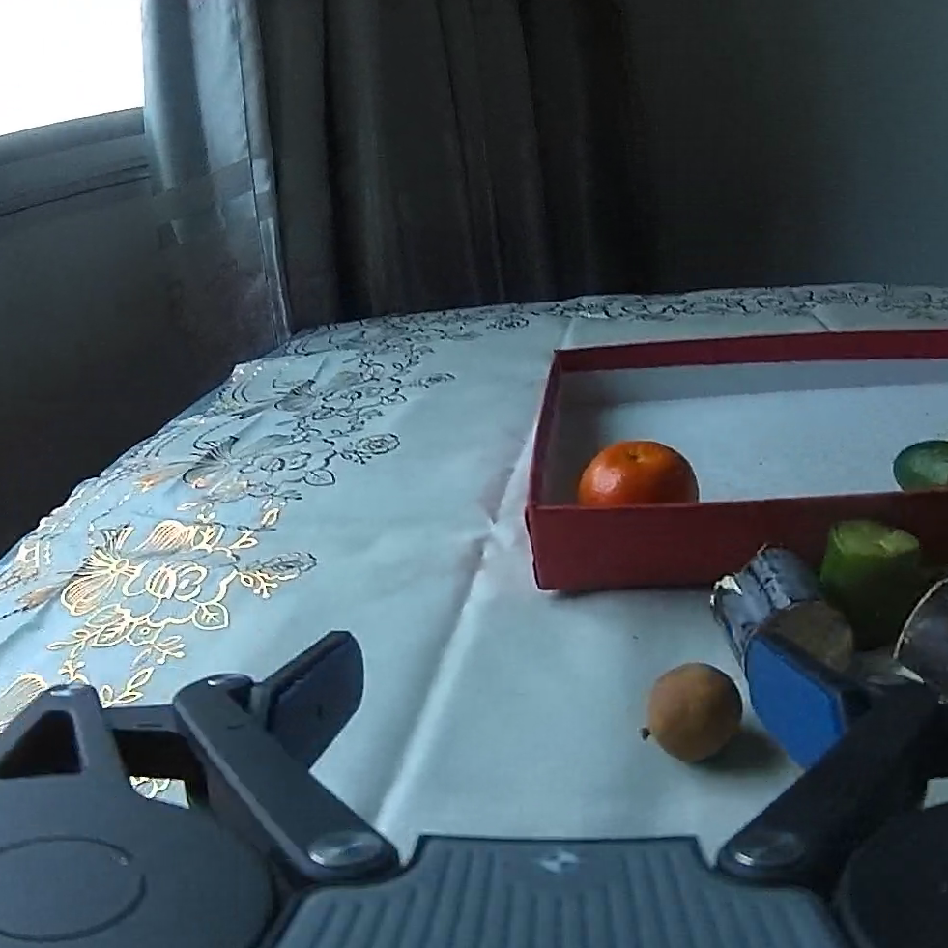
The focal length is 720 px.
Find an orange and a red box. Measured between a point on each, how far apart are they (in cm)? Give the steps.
Orange: pixel (635, 471), depth ≈ 26.0 cm
Red box: pixel (774, 415), depth ≈ 37.5 cm
Offset across the image ≈ 9.3 cm
Depth offset = 37.5 − 26.0 = 11.5 cm
Straight-line distance = √(offset across the image² + depth offset²) = √(9.3² + 11.5²) = 14.8 cm
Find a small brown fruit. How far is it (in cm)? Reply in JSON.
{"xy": [694, 702], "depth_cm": 17.4}
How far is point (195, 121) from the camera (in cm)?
65.3
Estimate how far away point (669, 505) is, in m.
0.234
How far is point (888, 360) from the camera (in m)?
0.395
